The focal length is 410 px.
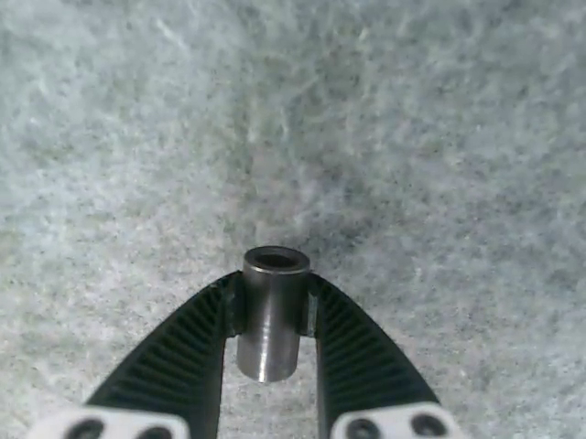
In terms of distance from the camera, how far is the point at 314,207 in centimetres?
12.8

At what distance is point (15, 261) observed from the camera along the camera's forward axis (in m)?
0.14

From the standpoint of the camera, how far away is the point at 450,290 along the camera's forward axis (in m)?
0.14

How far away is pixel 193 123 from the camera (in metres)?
0.12

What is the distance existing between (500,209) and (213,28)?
9.7cm

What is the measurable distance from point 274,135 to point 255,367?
6.8 centimetres

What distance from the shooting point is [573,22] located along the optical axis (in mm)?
105

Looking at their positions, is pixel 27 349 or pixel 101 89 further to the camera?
pixel 27 349

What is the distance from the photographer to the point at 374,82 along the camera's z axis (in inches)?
4.41

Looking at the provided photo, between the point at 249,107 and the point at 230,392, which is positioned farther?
the point at 230,392

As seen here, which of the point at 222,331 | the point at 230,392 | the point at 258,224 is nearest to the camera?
the point at 222,331

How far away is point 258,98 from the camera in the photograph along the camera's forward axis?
11.5 cm

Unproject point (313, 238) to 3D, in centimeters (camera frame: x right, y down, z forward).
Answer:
(0.4, 0.6, 13.2)

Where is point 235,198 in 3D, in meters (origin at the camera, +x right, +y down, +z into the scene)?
(-0.021, -0.007, 0.128)

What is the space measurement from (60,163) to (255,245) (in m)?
0.06

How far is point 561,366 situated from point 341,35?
0.14 metres

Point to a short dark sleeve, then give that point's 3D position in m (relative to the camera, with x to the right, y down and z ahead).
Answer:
(270,343), at (-0.009, 0.035, 0.118)

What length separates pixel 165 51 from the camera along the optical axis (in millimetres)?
110
